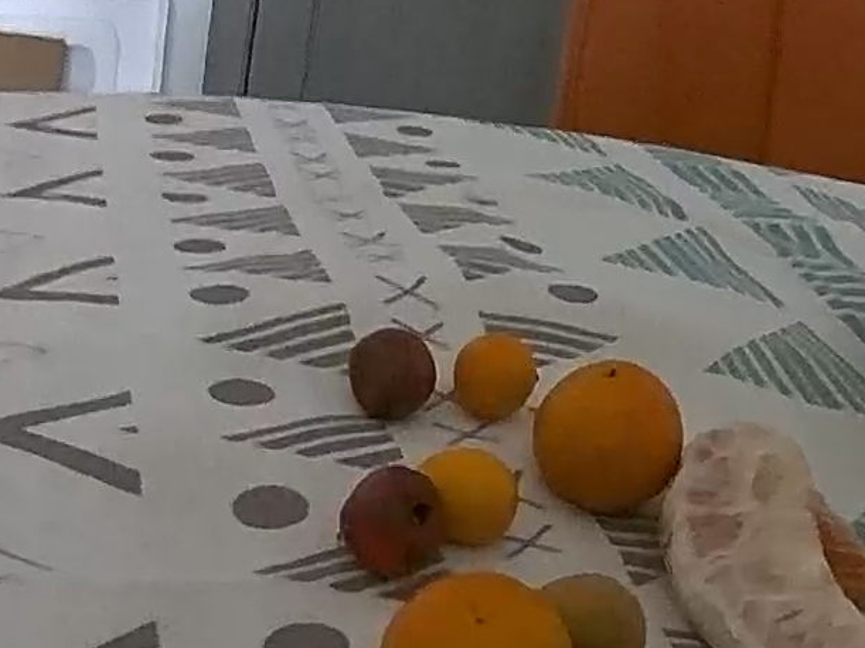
Prompt: Quick check: is the small orange fruit seen at (609, 430) more than 9.6 cm wide?
Response: No.

Prompt: Which way should someone move the small orange fruit seen at (609, 430) so it appears centred left-to-right in the photo, with the camera unchanged?
Response: Left.

